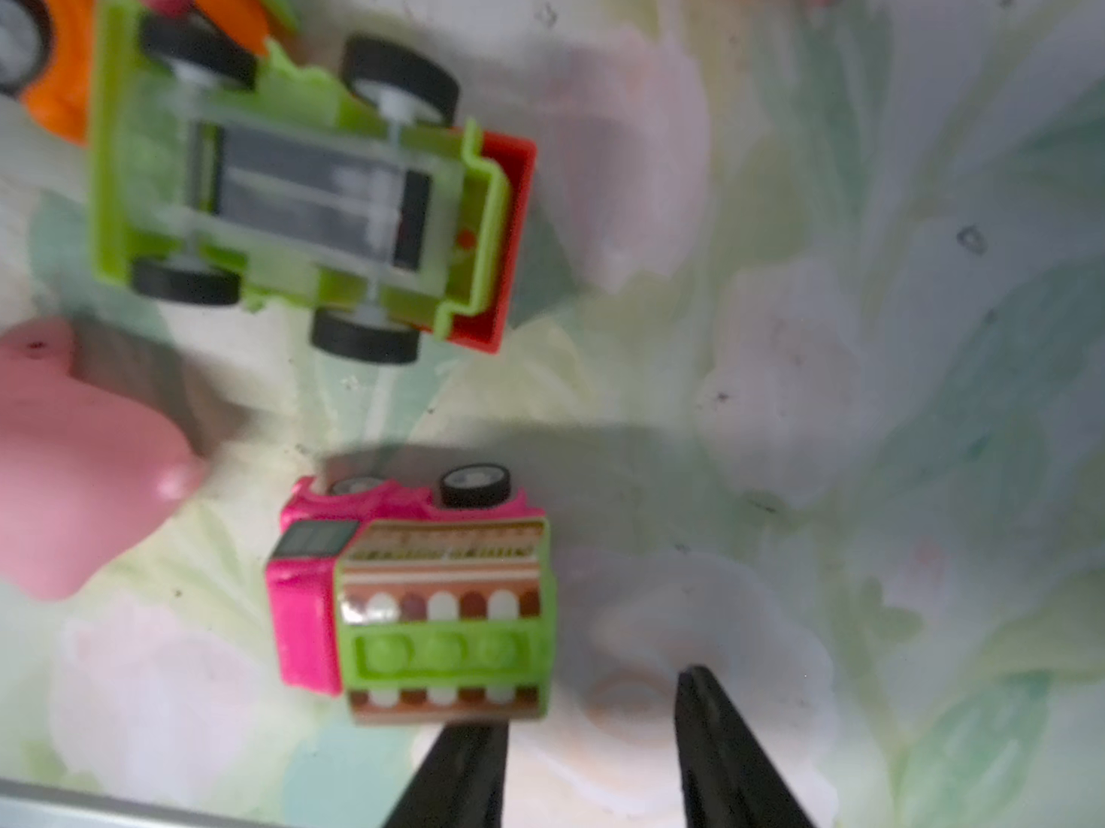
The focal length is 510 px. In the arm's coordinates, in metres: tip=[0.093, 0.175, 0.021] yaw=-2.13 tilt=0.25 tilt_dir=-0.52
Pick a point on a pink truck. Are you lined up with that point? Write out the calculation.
Pink truck: pixel (413, 604)
Going straight down, the gripper lands at: (580, 644)
Offset right in the image ≈ -0.023 m
Offset up in the image ≈ 0.028 m
Image right, in the arm's axes = (cos(yaw), sin(yaw)) = (cos(-2.13), sin(-2.13)) = (-0.531, -0.848)
Image up, in the arm's axes = (-sin(yaw), cos(yaw)) = (0.848, -0.531)
Move = offset right × image right + offset up × image up = -0.023 × (-0.531, -0.848) + 0.028 × (0.848, -0.531) = (0.036, 0.005) m
Goal = tip + move = (0.093, 0.175) + (0.036, 0.005) = (0.129, 0.180) m
Distance to move = √(0.036² + 0.005²) = 0.036 m
Lined up (within 0.02 m)? 0.036 ≥ 0.02, so no
